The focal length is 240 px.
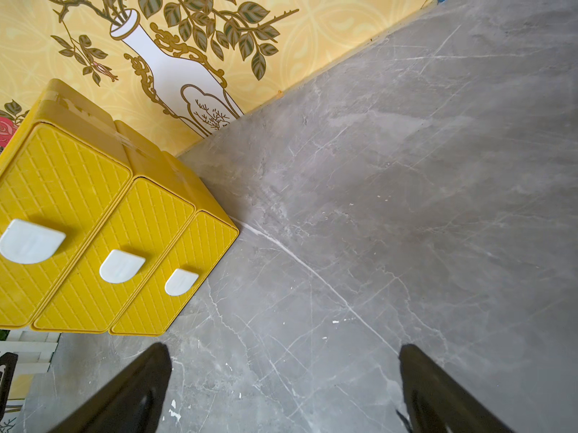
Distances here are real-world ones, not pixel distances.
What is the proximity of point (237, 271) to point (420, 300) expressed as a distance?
206 mm

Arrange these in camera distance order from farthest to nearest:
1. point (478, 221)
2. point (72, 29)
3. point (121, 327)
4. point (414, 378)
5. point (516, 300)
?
point (72, 29) > point (121, 327) > point (478, 221) > point (516, 300) > point (414, 378)

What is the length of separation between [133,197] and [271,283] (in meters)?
0.17

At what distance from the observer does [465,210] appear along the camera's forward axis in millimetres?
211

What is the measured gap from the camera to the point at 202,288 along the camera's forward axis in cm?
33.6

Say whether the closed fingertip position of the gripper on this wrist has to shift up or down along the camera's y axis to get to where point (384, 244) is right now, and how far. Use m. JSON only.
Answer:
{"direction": "up", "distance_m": 0.027}

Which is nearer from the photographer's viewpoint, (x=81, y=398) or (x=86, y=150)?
(x=86, y=150)

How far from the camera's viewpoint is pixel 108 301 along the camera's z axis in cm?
26.6

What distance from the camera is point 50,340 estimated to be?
20.11 inches

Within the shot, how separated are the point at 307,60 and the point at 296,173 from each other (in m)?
0.21

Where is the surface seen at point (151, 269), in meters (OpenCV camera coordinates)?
(-0.161, 0.058, 0.279)

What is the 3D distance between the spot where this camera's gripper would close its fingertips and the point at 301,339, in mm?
157

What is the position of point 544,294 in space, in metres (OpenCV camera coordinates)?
(0.169, 0.049, 0.169)

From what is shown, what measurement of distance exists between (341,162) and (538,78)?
0.18 metres

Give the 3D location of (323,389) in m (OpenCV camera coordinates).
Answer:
(0.030, 0.140, 0.213)

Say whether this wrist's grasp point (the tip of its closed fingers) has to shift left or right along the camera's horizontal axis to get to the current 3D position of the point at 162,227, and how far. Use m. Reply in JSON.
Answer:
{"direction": "left", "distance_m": 0.137}

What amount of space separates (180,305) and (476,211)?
0.35m

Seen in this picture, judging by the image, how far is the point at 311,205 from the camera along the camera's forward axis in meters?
0.29

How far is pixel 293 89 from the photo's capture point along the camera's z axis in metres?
0.41

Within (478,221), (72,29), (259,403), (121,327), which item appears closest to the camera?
(478,221)

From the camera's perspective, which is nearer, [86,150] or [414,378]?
[414,378]

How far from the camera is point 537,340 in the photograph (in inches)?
6.38

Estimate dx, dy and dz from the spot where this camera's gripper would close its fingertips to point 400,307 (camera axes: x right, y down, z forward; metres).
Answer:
(0.096, 0.020, 0.113)

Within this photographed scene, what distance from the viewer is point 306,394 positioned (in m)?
0.22

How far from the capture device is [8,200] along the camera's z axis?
0.18m

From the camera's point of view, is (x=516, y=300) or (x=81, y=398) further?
(x=81, y=398)

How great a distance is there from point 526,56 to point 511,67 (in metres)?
0.01
